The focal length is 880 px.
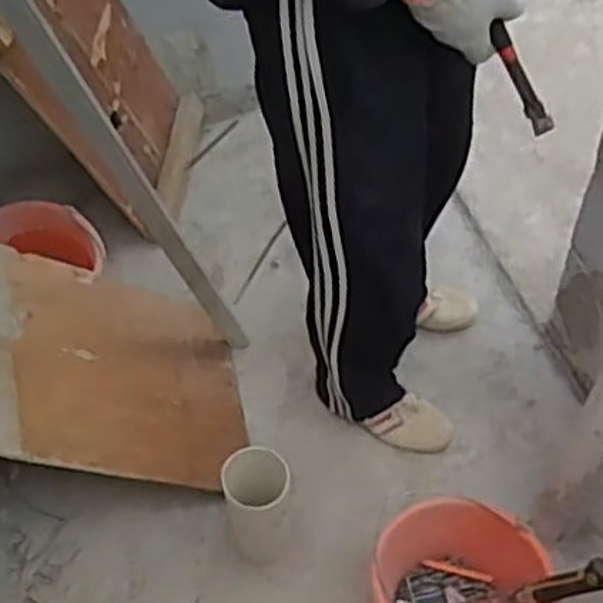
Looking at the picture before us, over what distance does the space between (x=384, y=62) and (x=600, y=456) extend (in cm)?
59.5

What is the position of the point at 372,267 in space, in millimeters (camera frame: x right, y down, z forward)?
(91, -42, 1131)

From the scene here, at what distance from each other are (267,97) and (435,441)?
0.71 meters

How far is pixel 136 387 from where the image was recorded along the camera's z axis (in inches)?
55.07

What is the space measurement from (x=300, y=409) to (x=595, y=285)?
53.0 cm

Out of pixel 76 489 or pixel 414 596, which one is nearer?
pixel 414 596

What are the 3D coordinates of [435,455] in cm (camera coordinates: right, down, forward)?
(22.1, 25.5, 143.2)

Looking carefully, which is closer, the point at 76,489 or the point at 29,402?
the point at 29,402

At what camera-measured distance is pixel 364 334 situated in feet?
4.13

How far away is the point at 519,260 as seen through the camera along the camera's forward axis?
1721mm

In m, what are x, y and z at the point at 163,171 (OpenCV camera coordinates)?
(-0.281, -0.260, 1.808)

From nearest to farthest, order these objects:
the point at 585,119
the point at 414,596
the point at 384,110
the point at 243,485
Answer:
the point at 384,110 < the point at 243,485 < the point at 414,596 < the point at 585,119

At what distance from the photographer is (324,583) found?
1.32 metres

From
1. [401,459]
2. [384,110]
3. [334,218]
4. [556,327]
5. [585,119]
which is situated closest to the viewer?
[384,110]

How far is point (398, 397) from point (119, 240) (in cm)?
68.8

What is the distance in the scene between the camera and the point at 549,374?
157.9 centimetres

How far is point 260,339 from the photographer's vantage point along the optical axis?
165.2 centimetres

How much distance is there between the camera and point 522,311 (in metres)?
1.65

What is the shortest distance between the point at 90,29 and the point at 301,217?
2.283ft

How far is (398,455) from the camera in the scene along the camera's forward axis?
57.32 inches

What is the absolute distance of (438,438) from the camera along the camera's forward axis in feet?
4.79

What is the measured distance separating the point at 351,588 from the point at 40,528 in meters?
0.52

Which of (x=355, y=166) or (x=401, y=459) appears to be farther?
(x=401, y=459)
